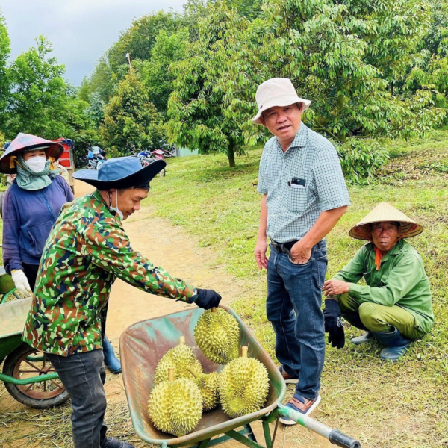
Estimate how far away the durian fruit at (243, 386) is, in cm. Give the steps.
Opposite edges: (243, 346), (243, 415)
Real size ≈ 38.2 cm
Size in pixels = 415 − 346 = 69 px
Focal length ≈ 400 px
Distance = focal length × real size ÷ size in pixels = 400 × 38.2 ÷ 69 = 221.4 cm
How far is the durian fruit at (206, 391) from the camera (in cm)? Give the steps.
Opposite edges: (191, 366), (209, 410)
Real size ≈ 28.6 cm
Size in pixels = √((209 − 191)² + (410 − 366)²) = 48 px
Distance = focal length × real size ÷ size in pixels = 400 × 28.6 ÷ 48 = 238.3 cm
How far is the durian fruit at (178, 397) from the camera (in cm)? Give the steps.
Opposite edges: (173, 368), (173, 435)
Real size ≈ 35.3 cm
Size in pixels = 435 − 368 = 67 px
Distance = focal length × real size ÷ size in pixels = 400 × 35.3 ÷ 67 = 210.7 cm
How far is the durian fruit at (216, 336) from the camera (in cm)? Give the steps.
Opposite edges: (219, 307), (219, 364)
Real size ≈ 35.9 cm
Size in pixels = 364 − 307 = 57 px
Distance = focal length × real size ÷ size in pixels = 400 × 35.9 ÷ 57 = 251.9 cm
